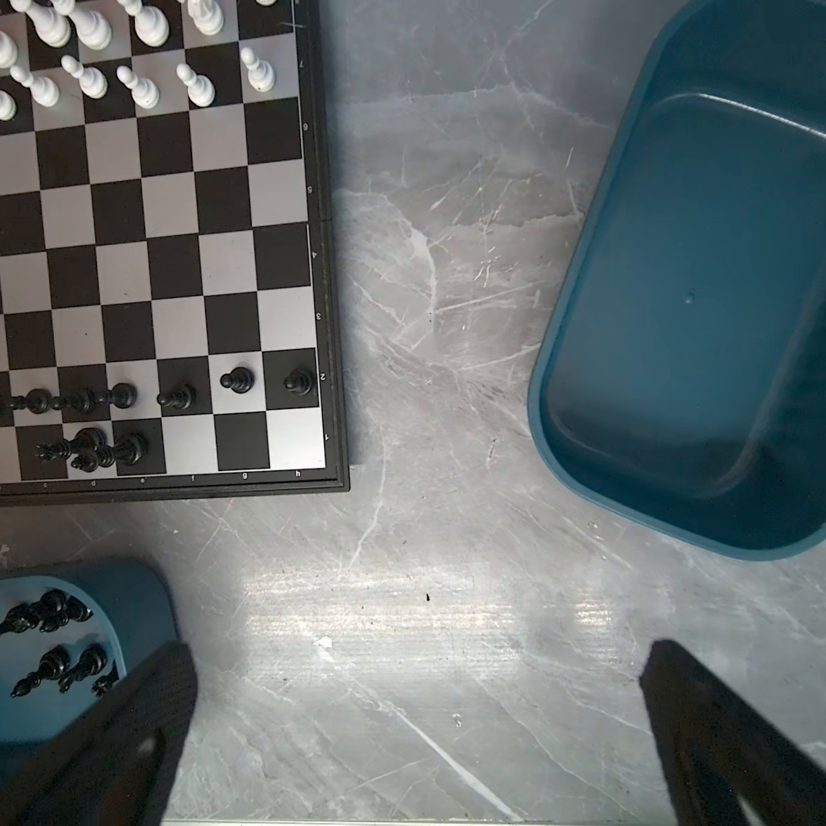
### If you cut the photo in half but wanted to keep the board at pixel column 109, row 239, which half would you keep, right or left?
left

### With columns numbered from the left edge, is the column shift that would bring the teal plastic tray at pixel column 811, row 144 to the centre negative or positive?
negative

